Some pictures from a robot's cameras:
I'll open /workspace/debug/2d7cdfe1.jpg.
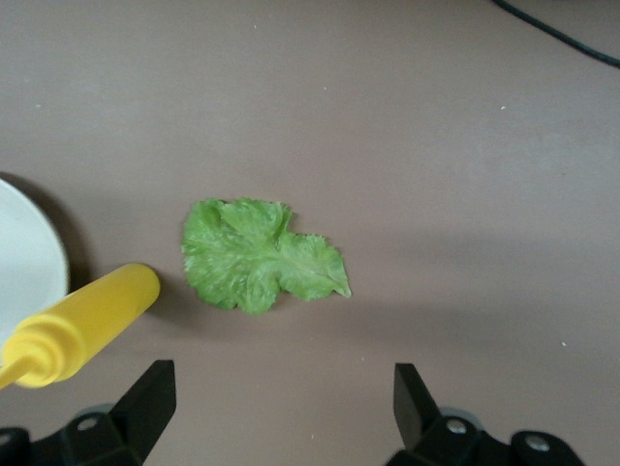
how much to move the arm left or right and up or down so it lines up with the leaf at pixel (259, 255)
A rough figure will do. Left 37 mm, up 18 mm
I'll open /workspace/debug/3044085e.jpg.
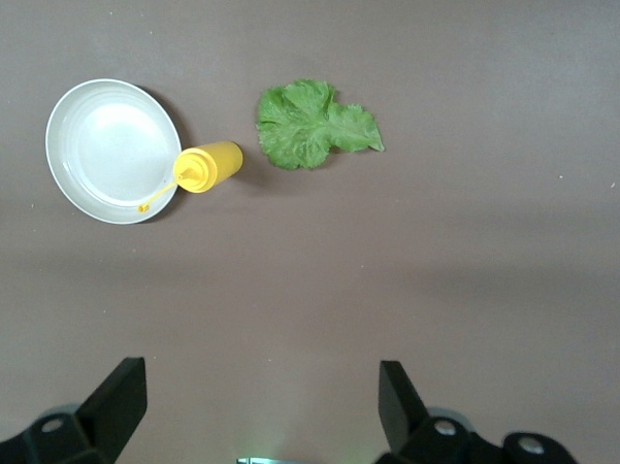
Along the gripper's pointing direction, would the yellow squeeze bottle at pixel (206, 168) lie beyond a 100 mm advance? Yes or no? Yes
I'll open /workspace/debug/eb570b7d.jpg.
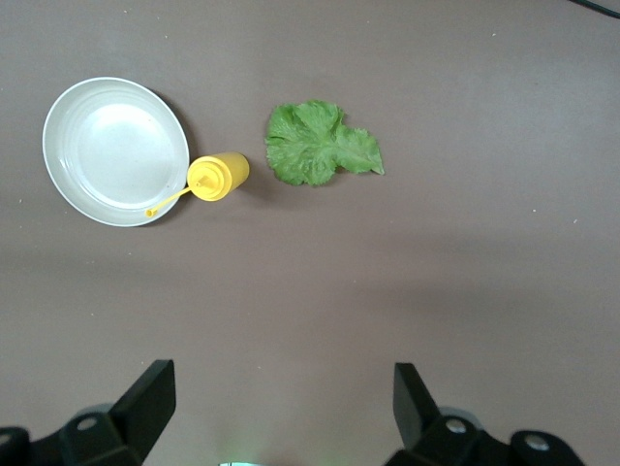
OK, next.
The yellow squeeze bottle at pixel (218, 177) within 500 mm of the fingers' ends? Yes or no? Yes
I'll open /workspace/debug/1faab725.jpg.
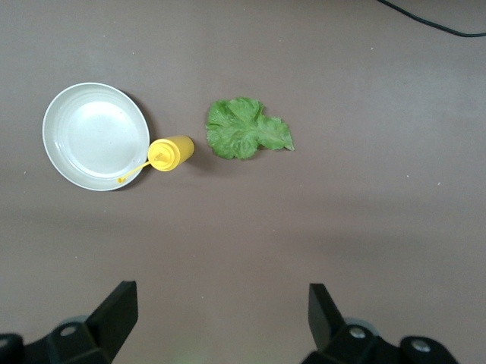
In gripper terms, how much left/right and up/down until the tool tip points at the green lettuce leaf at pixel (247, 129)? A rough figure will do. Right 19 mm, up 115 mm
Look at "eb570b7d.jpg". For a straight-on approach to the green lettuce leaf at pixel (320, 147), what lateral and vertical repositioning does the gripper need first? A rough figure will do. Right 25 mm, up 137 mm
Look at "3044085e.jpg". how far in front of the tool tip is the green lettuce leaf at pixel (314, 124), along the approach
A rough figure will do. 373 mm
